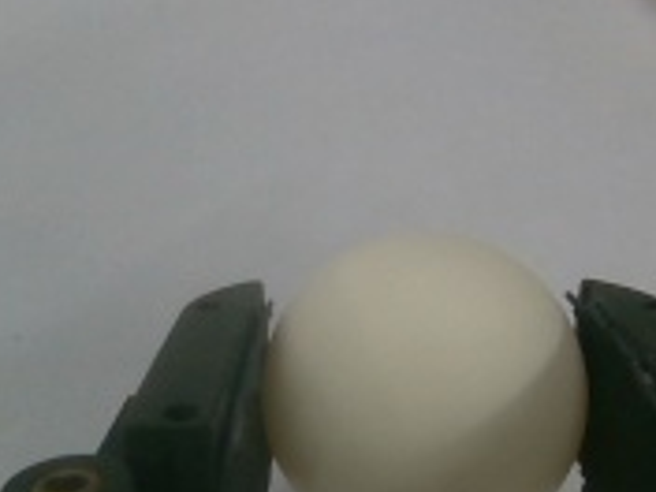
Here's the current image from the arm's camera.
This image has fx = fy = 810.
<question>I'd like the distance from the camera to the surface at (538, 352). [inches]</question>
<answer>about 3 inches</answer>
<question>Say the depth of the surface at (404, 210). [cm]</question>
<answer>about 18 centimeters</answer>
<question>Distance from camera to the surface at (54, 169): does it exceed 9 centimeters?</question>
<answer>yes</answer>
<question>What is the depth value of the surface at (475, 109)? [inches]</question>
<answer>about 8 inches</answer>
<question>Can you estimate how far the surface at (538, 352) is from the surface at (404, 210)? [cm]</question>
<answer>about 10 centimeters</answer>
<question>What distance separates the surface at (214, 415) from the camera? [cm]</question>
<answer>about 7 centimeters</answer>
